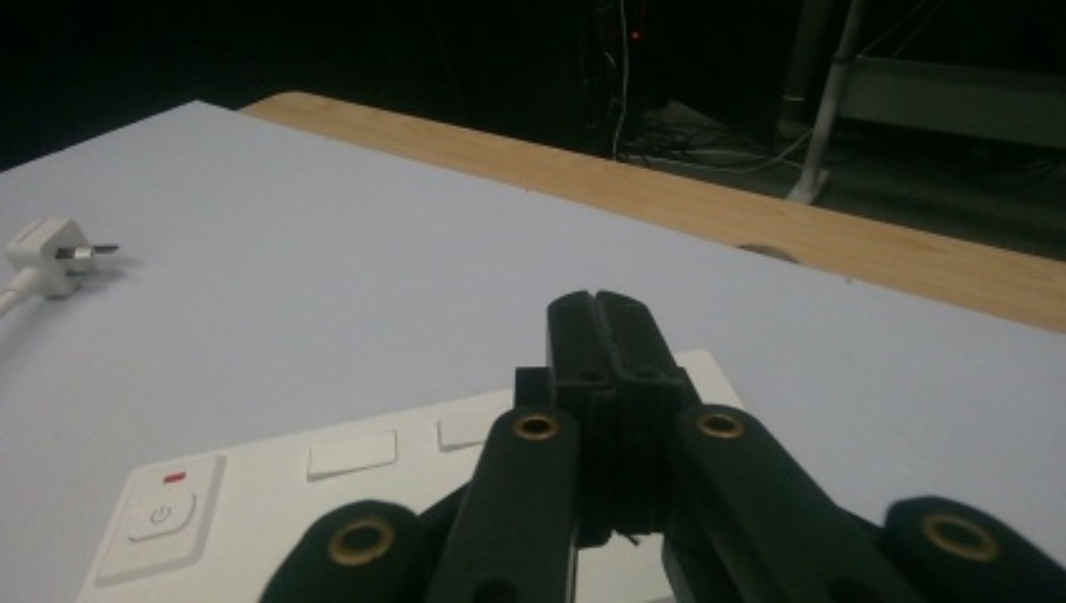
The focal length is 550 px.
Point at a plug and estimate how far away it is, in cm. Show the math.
Pixel: (54, 255)
Endpoints: (41, 222), (63, 294)
Size in pixels = sqrt((63 - 41)^2 + (294 - 222)^2) = 75 px
Physical size ≈ 4.1 cm
Depth = focal length * physical size / size in pixels = 550 * 4.1 / 75 = 30.1 cm
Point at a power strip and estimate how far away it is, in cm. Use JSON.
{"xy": [217, 508], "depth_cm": 17.5}
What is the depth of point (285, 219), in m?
0.359
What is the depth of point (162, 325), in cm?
28.4
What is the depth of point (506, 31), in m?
1.576
